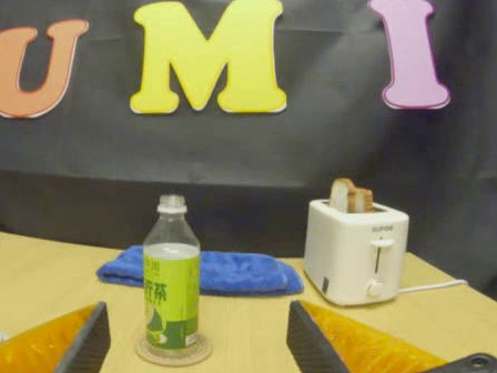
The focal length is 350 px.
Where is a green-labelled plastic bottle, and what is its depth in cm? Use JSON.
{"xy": [169, 247], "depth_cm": 34.7}
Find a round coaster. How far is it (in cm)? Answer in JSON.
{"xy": [199, 350], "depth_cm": 35.8}
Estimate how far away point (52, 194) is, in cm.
84.1
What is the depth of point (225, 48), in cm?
78.4
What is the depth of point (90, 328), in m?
0.119
